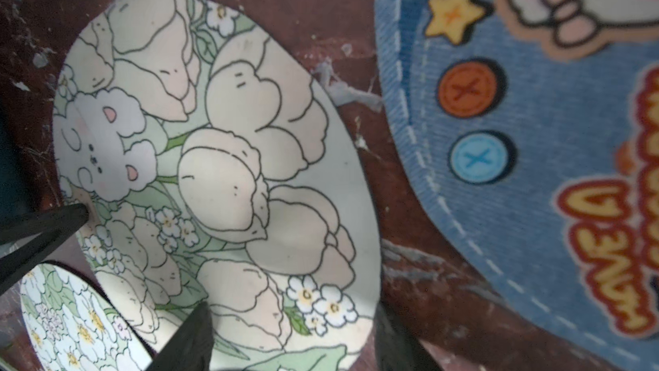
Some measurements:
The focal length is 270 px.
Along the direction of approach, how far does the tulip coaster located at <224, 174> lie ahead of the tips (cm)? Leave out the unit.
Answer:
3.2
Determine, in the wrist camera frame, whether the TCP must shift up or down to point straight at the tulip coaster located at <224, 174>.
Answer:
up
Q: Based on the wrist camera image, which vertical direction must the end effector shift to point directly at the blue denim coaster located at <536, 133>?
Answer:
up
